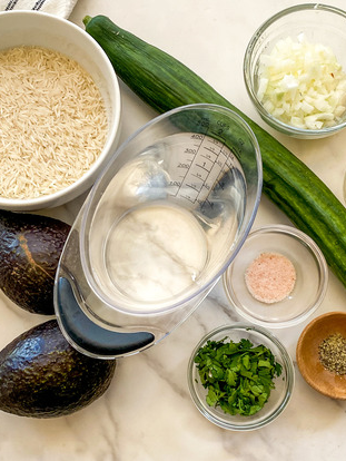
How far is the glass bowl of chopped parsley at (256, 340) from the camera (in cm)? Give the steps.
Opposite edges: (187, 377), (294, 377)
Real size ≈ 8.2 cm
Size in pixels = 294 - 187 = 107 px
Focal length ≈ 970 px
Distance from the camera = focal length * real size / size in pixels = 970 * 8.2 / 107 = 74.3 cm
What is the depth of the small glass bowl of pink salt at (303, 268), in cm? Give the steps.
Opposite edges: (222, 277), (328, 277)
Real size ≈ 8.4 cm
Size in pixels = 328 - 222 = 106 px
Distance from the camera = focal length * real size / size in pixels = 970 * 8.4 / 106 = 76.9 cm
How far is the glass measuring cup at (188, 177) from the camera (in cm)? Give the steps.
Opposite edges: (231, 109), (84, 355)
Real size ≈ 20.8 cm
Size in pixels = sqrt((231 - 84)^2 + (355 - 109)^2) = 287 px
Distance from the camera = focal length * real size / size in pixels = 970 * 20.8 / 287 = 70.3 cm
